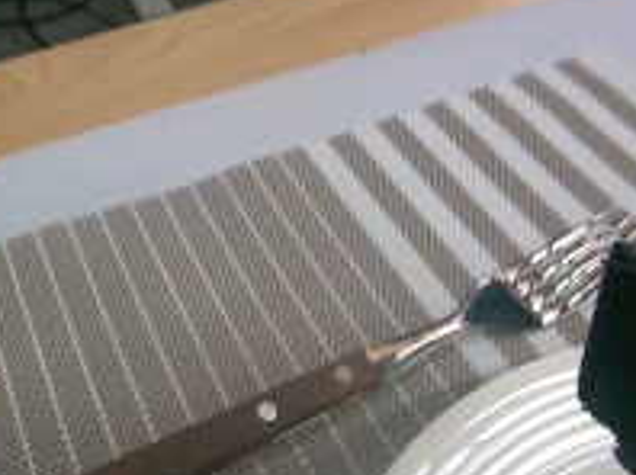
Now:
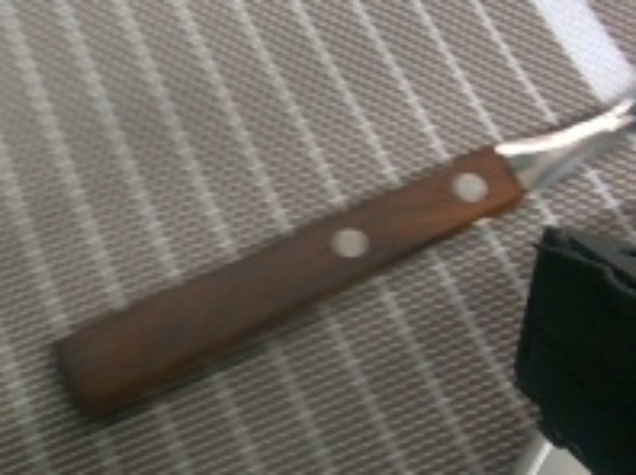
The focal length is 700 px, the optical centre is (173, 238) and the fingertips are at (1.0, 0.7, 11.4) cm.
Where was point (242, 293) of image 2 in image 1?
[198, 444]
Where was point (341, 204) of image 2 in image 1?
[264, 390]
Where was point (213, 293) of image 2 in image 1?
[178, 445]
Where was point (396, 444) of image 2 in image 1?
out of view
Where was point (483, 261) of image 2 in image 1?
[360, 426]
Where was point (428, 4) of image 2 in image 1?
[321, 263]
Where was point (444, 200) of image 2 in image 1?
[328, 382]
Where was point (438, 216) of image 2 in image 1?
[325, 392]
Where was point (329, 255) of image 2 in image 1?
[254, 419]
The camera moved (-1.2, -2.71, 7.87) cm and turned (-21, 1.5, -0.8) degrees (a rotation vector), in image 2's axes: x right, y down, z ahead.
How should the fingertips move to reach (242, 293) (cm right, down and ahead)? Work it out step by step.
Same point in image 1: (198, 444)
Lens distortion: small
Without the rotation = (198, 444) rotated by (21, -1.5, 0.8) degrees = (178, 182)
Disparity in y = 182 − 293 = -111 px
Pixels from centre = 182 − 238 = -56 px
Depth = (focal length × move down − pixels from centre × move ahead) ÷ disparity = (700 × (-2.71) − (-56) × 7.87) ÷ (-111) = (-1897 − (-440.72)) ÷ (-111) = -1456.28 ÷ (-111) = 13.1 cm
Right of the camera = (x − centre x) × depth ÷ focal length = (242 − 173) × 13.1 ÷ 700 = 1.3 cm
Down from the camera = (y − centre y) × depth ÷ focal length = (293 − 238) × 13.1 ÷ 700 = 1.0 cm
Offset = (right, down, depth) − fingertips = (1.3, 1.0, 13.1) − (1.0, 0.7, 11.4) = (0.3, 0.3, 1.7) cm
Between the fingers? no
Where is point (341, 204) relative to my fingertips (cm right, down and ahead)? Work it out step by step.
Same point in image 1: (264, 390)
Lens distortion: small
Without the rotation = (264, 390) rotated by (21, -1.5, 0.8) degrees = (244, 131)
Disparity in x = 244 − 341 = -97 px
Pixels from centre = 244 − 173 = 71 px
Depth = (focal length × move right − pixels from centre × move ahead) ÷ disparity = (700 × (-1.2) − 71 × 7.87) ÷ (-97) = (-840 − 558.77) ÷ (-97) = -1398.77 ÷ (-97) = 14.4 cm
Right of the camera = (x − centre x) × depth ÷ focal length = (341 − 173) × 14.4 ÷ 700 = 3.5 cm
Down from the camera = (y − centre y) × depth ÷ focal length = (204 − 238) × 14.4 ÷ 700 = -0.7 cm
Offset = (right, down, depth) − fingertips = (3.5, -0.7, 14.4) − (1.0, 0.7, 11.4) = (2.5, -1.4, 3.0) cm
Between the fingers? no
